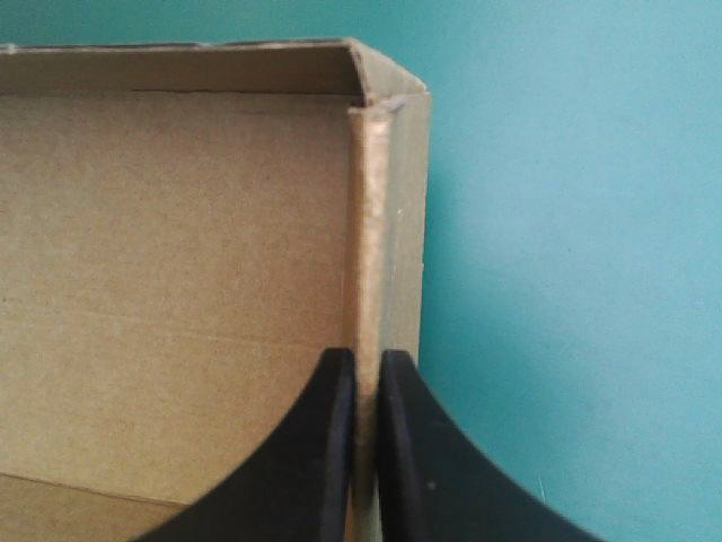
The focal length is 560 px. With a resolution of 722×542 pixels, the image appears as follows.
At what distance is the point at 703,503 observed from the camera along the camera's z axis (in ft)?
0.677

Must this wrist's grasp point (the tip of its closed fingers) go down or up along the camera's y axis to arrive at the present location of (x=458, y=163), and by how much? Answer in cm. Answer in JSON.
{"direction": "up", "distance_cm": 6.7}

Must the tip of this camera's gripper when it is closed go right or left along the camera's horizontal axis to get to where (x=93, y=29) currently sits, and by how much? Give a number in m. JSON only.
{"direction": "left", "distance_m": 0.133}

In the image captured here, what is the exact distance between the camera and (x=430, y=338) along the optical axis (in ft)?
0.763

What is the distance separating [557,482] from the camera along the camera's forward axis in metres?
0.218

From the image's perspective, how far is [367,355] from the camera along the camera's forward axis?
0.103m

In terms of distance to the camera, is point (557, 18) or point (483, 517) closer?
point (483, 517)

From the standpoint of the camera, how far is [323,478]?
7.3 cm

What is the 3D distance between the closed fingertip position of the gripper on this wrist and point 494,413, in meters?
0.121

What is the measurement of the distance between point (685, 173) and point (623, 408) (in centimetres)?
9.3

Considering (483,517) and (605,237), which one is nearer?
(483,517)

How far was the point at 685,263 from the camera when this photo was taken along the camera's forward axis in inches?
8.42

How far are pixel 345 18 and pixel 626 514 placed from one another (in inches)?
9.15

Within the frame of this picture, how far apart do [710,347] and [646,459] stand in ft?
0.158

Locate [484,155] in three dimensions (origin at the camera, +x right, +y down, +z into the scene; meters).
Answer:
(0.052, -0.037, 0.233)

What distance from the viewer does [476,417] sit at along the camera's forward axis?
0.226 metres

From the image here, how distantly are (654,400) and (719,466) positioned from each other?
0.032 metres

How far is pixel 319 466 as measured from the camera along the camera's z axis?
0.249ft

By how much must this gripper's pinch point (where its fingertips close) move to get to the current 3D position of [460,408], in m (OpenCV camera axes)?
(0.040, 0.034, 0.106)

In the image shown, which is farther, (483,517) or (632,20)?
(632,20)

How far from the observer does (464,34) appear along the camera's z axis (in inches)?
9.40

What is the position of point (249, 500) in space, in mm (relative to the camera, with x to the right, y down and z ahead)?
(-13, 31, 67)

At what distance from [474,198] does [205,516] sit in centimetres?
18.8

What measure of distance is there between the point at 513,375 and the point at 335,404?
148 millimetres

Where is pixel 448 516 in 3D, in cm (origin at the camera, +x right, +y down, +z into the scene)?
(1.0, 3.1, 6.4)
